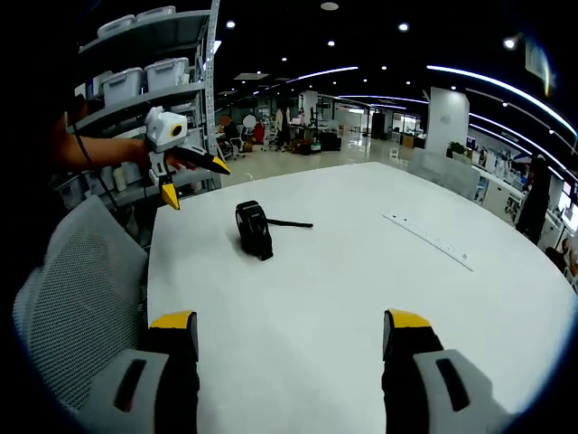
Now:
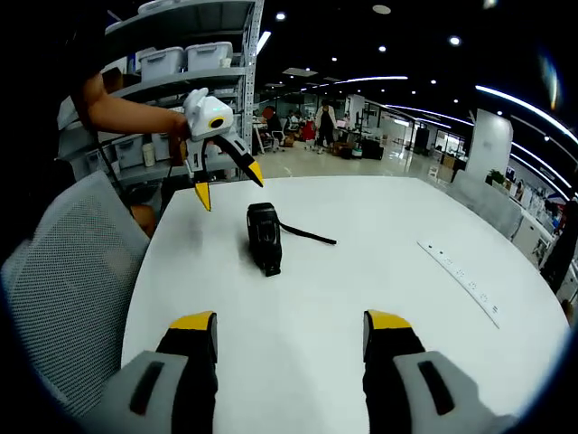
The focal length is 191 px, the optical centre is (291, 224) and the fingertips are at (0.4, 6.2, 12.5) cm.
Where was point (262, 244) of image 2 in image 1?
[254, 234]
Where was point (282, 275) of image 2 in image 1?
[274, 258]
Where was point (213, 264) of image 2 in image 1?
[213, 260]
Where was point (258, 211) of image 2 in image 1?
[246, 207]
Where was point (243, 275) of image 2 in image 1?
[241, 263]
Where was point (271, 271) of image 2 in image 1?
[265, 255]
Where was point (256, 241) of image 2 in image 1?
[248, 233]
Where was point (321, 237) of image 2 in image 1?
[299, 223]
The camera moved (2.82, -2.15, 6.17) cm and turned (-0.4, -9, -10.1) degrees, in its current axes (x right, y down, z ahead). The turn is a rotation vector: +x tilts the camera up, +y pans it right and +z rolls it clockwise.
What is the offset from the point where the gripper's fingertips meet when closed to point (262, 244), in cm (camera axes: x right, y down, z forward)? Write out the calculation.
Match in image 1: (254, 234)
Lens distortion: small
With the camera's turn undone = (254, 234) rotated by (0.4, 9, 10.1) degrees = (283, 229)
Parallax in x = 283 - 262 = 21 px
Pixels from centre = 283 - 291 = -8 px
Depth = (focal length · move right - pixels from centre · move ahead) / parallax = (191 · 2.82 - (-8) · 6.17) / 21 = (538.62 - (-49.36)) / 21 = 587.98 / 21 = 28.0 cm
Right of the camera = (x - centre x) · depth / focal length = (262 - 291) · 28.0 / 191 = -4.3 cm
Down from the camera = (y - centre y) · depth / focal length = (244 - 224) · 28.0 / 191 = 2.9 cm
Offset = (right, down, depth) - fingertips = (-4.3, 2.9, 28.0) - (0.4, 6.2, 12.5) = (-4.7, -3.3, 15.5) cm
Would closing now pinch that exact spot? no
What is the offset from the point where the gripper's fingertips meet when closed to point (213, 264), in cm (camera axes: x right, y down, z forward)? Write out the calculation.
Match in image 1: (213, 260)
Lens distortion: small
With the camera's turn undone = (213, 260) rotated by (0.4, 9, 10.1) degrees = (241, 246)
Parallax in x = 241 - 213 = 28 px
Pixels from centre = 241 - 291 = -50 px
Depth = (focal length · move right - pixels from centre · move ahead) / parallax = (191 · 2.82 - (-50) · 6.17) / 28 = (538.62 - (-308.5)) / 28 = 847.12 / 28 = 30.3 cm
Right of the camera ≈ -13.3 cm
Down from the camera ≈ 6.9 cm
Offset = (right, down, depth) - fingertips = (-13.3, 6.9, 30.3) - (0.4, 6.2, 12.5) = (-13.7, 0.7, 17.8) cm
Would closing now pinch that exact spot? no
